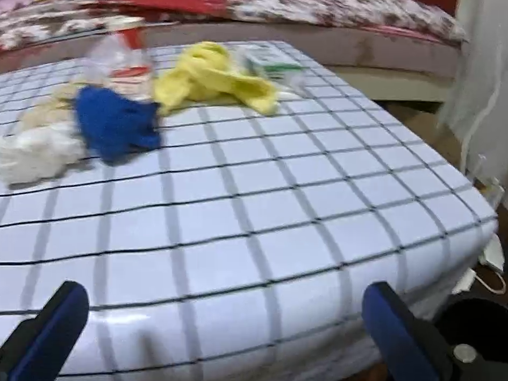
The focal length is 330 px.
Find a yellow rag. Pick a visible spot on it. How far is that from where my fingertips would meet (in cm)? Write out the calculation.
Where the fingertips would meet: at (221, 273), depth ≈ 13.1 cm
Yellow rag: at (204, 74), depth ≈ 32.2 cm
Forward = object depth - fingertip depth = 32.2 - 13.1 = 19.1 cm
Right of the fingertips ≈ -1.9 cm
Down from the fingertips ≈ -15.0 cm
Straight-line distance = √(forward² + right² + down²) = √(19.1² + (-1.9)² + (-15.0)²) = 24.4 cm
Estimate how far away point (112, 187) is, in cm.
24.0
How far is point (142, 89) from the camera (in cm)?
31.0
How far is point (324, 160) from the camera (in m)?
0.27
